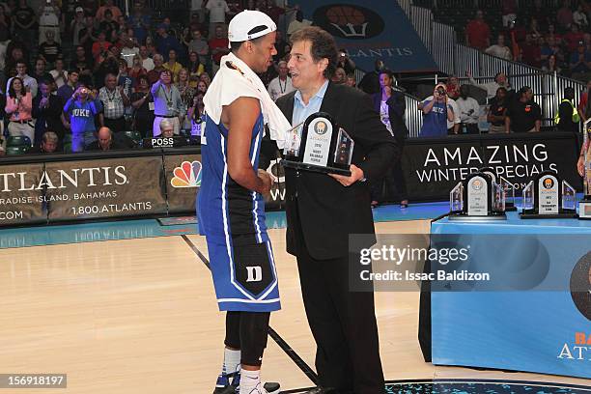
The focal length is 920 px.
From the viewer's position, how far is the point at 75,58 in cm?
1756

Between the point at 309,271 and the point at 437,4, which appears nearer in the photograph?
the point at 309,271

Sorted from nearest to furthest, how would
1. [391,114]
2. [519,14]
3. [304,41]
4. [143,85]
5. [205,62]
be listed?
1. [304,41]
2. [391,114]
3. [143,85]
4. [205,62]
5. [519,14]

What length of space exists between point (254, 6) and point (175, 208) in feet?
28.4

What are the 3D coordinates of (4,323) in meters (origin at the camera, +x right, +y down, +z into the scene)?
(-2.30, 1.00, 7.29)

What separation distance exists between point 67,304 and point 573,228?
4.58m

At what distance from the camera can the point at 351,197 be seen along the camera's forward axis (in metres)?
4.69

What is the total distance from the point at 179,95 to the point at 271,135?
35.9 feet

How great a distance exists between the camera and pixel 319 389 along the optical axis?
503 centimetres

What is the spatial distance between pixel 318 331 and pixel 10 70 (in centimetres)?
1270

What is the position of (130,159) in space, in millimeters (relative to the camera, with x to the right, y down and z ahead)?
(-2395, -541, 13422)

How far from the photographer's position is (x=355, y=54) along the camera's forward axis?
80.1ft

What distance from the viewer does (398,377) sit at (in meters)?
5.38

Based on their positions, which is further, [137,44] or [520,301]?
[137,44]

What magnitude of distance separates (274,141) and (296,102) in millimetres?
253

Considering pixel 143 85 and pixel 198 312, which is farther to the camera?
pixel 143 85

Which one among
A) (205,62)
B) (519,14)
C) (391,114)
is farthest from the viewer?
(519,14)

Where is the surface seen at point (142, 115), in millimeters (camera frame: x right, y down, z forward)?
(-2584, -1378, 15578)

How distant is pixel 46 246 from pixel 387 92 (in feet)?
18.9

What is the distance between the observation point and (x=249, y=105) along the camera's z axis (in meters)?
4.32

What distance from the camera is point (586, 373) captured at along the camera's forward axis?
5105 millimetres

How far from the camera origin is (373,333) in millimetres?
4746

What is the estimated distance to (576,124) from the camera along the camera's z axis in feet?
59.4
